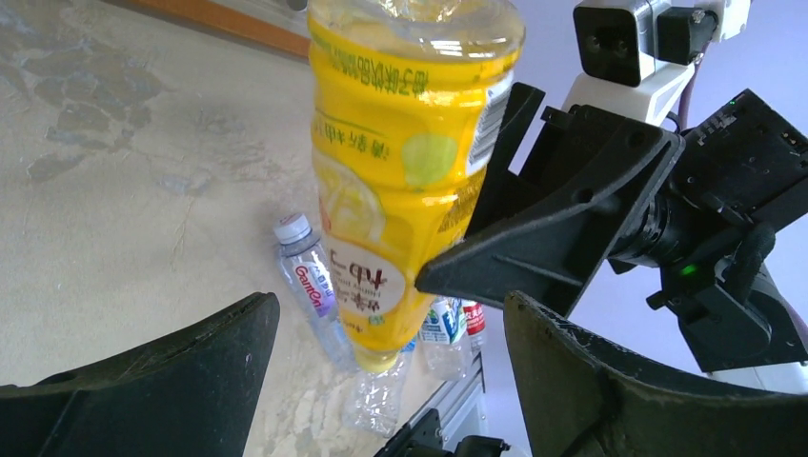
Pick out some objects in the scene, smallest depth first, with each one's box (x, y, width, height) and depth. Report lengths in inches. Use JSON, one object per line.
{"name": "clear plastic water bottle", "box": [274, 213, 83, 157], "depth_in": 15.0}
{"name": "clear plastic water bottle", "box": [343, 339, 73, 99], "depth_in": 20.6}
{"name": "clear plastic water bottle", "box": [418, 297, 55, 84], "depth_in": 23.7}

